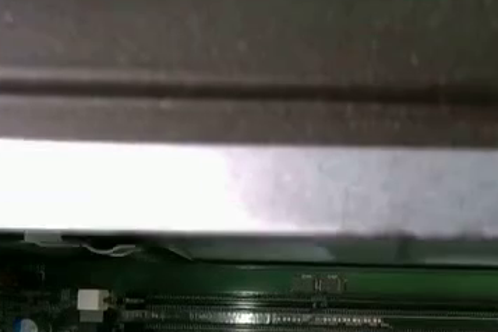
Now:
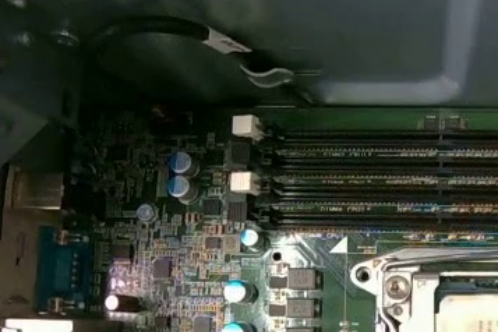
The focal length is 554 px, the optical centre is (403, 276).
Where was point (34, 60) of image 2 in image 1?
out of view
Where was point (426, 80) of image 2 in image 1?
[295, 246]
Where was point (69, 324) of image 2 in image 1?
out of view
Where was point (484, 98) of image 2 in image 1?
[362, 260]
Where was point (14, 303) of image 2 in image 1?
out of view
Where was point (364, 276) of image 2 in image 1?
out of view
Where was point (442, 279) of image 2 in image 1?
out of view
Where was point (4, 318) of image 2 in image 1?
out of view
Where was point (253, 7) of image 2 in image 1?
hidden
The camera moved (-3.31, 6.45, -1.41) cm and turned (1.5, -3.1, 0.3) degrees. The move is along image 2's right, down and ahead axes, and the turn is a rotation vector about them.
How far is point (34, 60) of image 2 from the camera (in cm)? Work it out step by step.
In image 1: out of view, so can't triangulate
Depth ~ 15.3 cm
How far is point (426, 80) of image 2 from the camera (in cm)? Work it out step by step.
In image 1: (295, 246)
Lens distortion: small
With the camera's turn undone = (295, 246) rotated by (-1.5, 3.1, -0.3) degrees = (326, 261)
Parallax in y = 261 - 80 = 181 px
Pixels from centre = 261 - 276 = -15 px
Depth = (focal length * move down - pixels from centre * move ahead) / parallax = (554 * 6.45 - (-15) * (-1.41)) / 181 = (3573.3 - 21.15) / 181 = 3552.15 / 181 = 19.6 cm
